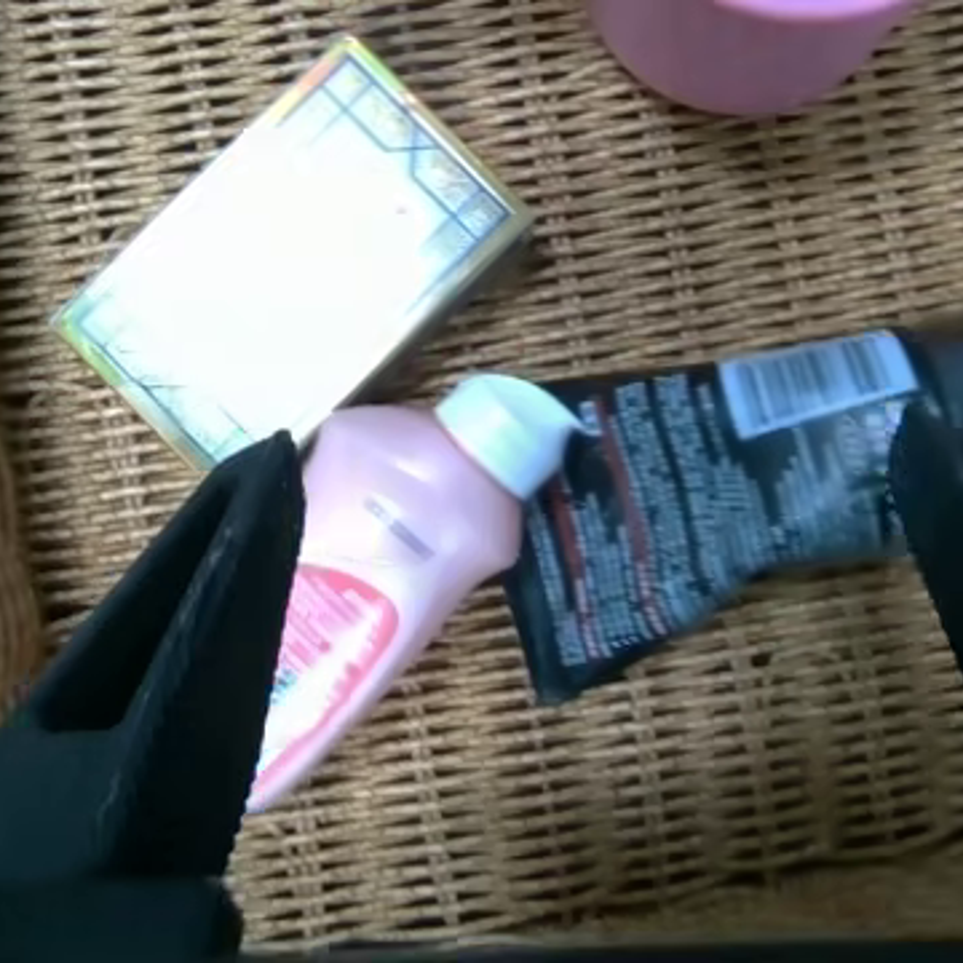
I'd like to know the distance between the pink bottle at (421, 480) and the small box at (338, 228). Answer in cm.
6.3 centimeters.
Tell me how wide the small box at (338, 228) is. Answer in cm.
6.0 centimeters.
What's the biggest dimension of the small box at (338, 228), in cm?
9.5 centimeters.
